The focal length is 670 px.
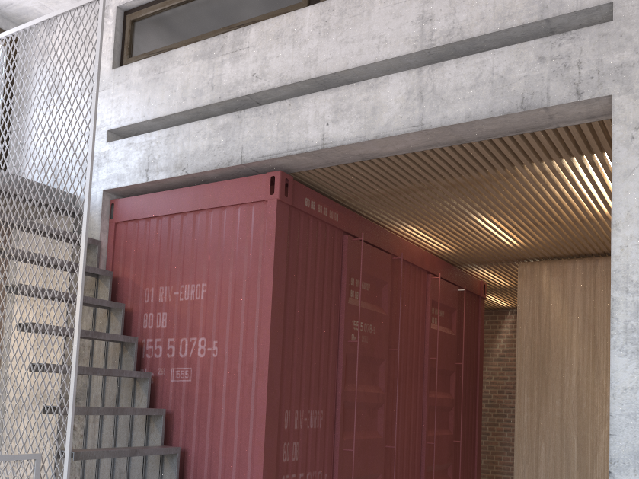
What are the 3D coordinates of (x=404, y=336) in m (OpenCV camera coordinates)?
(0.91, 1.02, 7.02)

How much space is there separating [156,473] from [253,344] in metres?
1.33

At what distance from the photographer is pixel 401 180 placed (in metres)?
5.55

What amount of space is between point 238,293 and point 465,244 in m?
3.18

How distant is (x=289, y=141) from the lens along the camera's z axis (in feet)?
17.0

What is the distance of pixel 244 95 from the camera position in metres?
5.54

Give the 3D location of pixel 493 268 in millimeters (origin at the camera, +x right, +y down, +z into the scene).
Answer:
(2284, 375, 8729)

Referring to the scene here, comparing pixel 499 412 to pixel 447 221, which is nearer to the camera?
pixel 447 221

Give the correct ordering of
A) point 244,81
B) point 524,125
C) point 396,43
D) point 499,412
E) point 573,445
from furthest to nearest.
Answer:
point 499,412 > point 573,445 > point 244,81 > point 396,43 > point 524,125

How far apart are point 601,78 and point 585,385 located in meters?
4.31

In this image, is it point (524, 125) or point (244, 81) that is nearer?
point (524, 125)

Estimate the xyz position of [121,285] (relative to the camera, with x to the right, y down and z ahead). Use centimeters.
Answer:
(-177, 42, 604)

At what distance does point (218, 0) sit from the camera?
6.07 m

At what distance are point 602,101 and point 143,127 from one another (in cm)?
393

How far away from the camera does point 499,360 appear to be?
38.6 feet

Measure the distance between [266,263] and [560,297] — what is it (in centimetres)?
404

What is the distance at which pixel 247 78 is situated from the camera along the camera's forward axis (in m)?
5.55

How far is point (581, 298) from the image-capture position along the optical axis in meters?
7.48

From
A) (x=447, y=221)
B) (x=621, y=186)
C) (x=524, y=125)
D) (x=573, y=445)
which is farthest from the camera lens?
(x=573, y=445)

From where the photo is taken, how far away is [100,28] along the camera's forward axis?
198 inches

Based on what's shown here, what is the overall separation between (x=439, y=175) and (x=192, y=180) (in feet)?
6.81

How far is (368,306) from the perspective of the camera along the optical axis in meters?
6.33

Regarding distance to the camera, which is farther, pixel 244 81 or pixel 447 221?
pixel 447 221
